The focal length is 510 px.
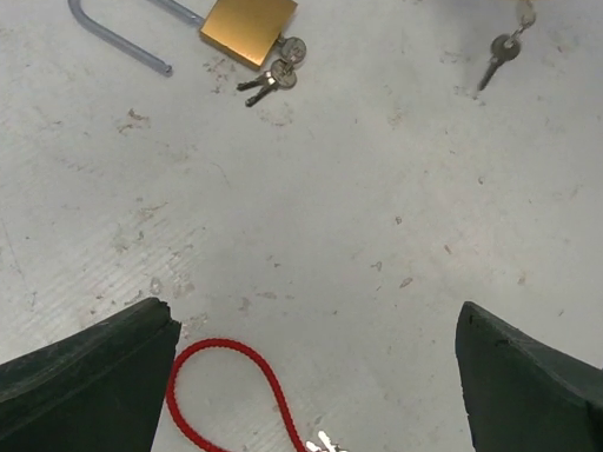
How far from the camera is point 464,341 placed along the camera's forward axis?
0.436 ft

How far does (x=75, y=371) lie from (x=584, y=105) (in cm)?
45.4

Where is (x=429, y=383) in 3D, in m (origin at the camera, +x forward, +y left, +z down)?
(0.344, -0.089, 0.109)

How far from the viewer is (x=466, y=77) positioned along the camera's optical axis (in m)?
0.40

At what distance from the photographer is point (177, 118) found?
0.34 m

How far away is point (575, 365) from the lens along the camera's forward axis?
0.09 metres

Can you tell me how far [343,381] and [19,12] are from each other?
1.012 ft

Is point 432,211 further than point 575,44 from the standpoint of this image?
No

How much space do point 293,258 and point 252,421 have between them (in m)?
0.11

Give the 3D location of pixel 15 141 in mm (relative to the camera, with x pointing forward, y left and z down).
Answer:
(312, 169, -50)

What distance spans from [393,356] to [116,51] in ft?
0.89

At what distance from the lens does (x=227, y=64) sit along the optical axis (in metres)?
0.35

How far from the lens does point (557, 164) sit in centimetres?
40.6

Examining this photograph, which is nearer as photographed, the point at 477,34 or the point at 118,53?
the point at 118,53

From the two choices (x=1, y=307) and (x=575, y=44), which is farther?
(x=575, y=44)

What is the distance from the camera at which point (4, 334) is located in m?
0.29

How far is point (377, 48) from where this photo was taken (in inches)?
15.17

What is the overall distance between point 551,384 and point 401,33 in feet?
1.18

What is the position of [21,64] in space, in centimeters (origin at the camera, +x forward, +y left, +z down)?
(32.2, 16.9, -9.8)

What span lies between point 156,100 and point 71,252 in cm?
10.9

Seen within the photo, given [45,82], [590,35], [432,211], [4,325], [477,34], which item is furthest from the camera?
[590,35]

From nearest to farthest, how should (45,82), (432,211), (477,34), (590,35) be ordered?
(45,82), (432,211), (477,34), (590,35)

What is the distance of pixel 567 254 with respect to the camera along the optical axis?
392mm
